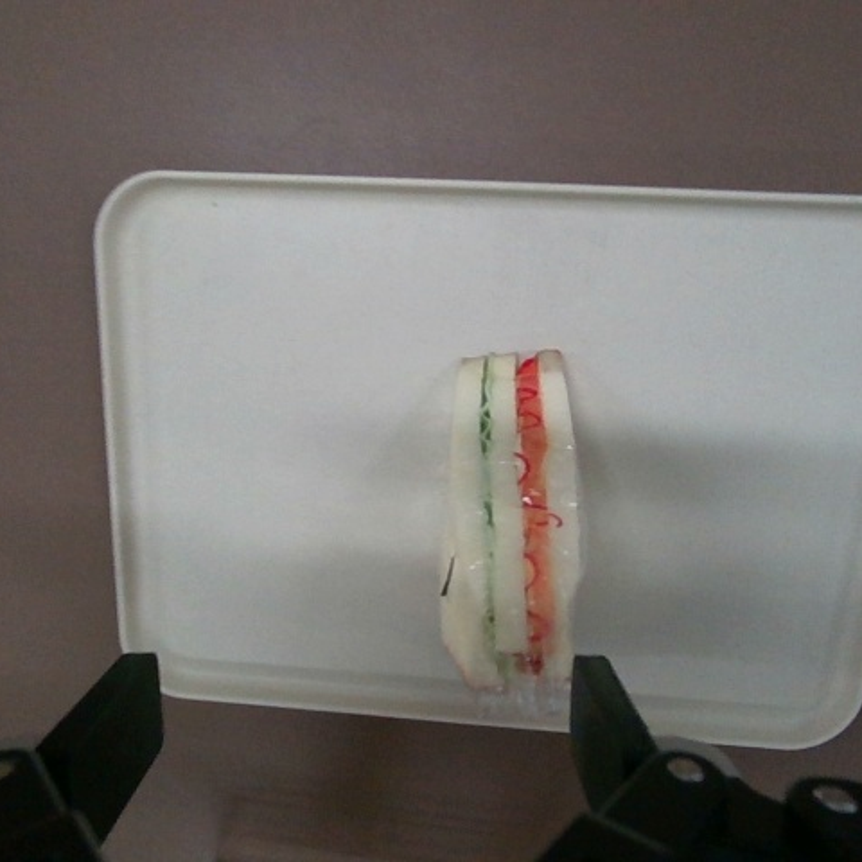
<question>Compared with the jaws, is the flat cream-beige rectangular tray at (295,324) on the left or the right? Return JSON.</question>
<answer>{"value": "left"}</answer>
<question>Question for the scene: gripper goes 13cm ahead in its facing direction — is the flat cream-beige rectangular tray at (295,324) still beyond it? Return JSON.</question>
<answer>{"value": true}</answer>
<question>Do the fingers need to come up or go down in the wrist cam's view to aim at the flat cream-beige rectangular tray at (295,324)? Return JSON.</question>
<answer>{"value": "up"}</answer>
